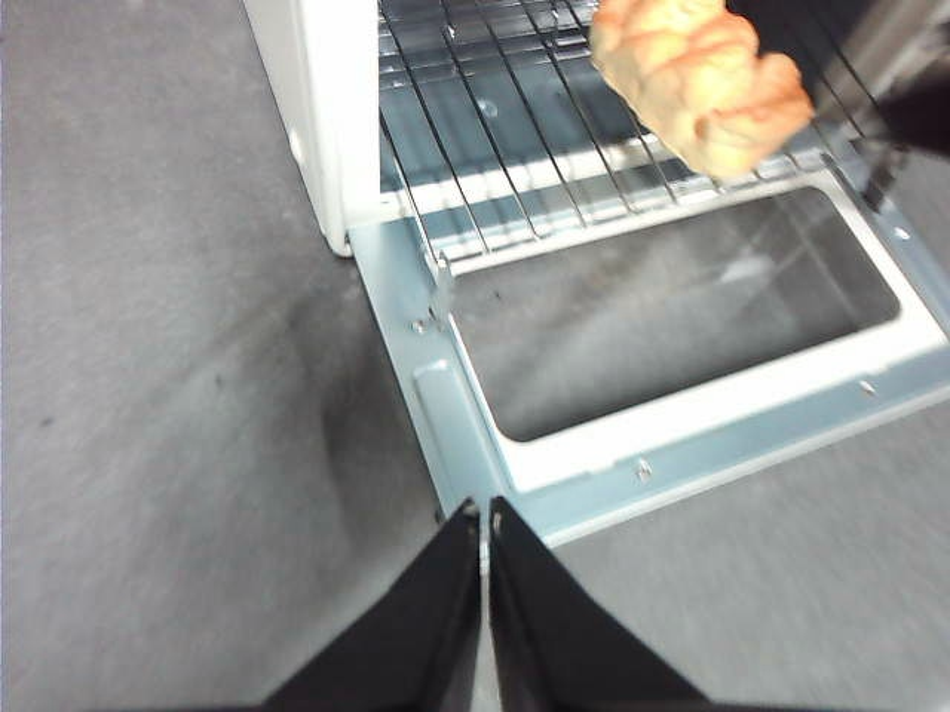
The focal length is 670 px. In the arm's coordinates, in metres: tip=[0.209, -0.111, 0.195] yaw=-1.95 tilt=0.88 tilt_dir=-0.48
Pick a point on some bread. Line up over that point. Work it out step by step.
Bread: at (723, 104)
Going straight down, the gripper lands at: (436, 626)
Error right in the image ≈ 0.108 m
Error up in the image ≈ 0.188 m
Image right, in the arm's axes = (cos(yaw), sin(yaw)) = (cos(-1.95), sin(-1.95)) = (-0.370, -0.929)
Image up, in the arm's axes = (-sin(yaw), cos(yaw)) = (0.929, -0.370)
Move = error right × image right + error up × image up = 0.108 × (-0.370, -0.929) + 0.188 × (0.929, -0.370) = (0.135, -0.170) m
New position = tip + move = (0.209, -0.111) + (0.135, -0.170) = (0.344, -0.281) m
Length of the move = √(0.135² + (-0.170)²) = 0.217 m
Lined up before the move (within 0.02 m)? 0.217 ≥ 0.02, so no
